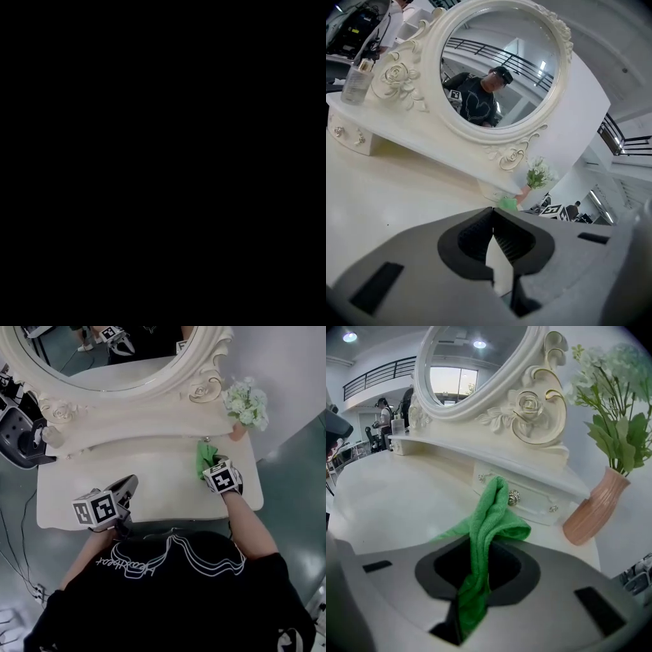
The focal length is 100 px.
| distance from camera to the green cloth at (490, 518) | 9.5 centimeters |
| depth of point (472, 524) | 9.1 centimeters |
| point (407, 540) depth value | 9.1 centimeters |
| measured depth of the small drawer knob at (514, 498) | 14.0 centimeters |
| depth order point (523, 447) vs point (426, 418) - farther | Point (426, 418) |
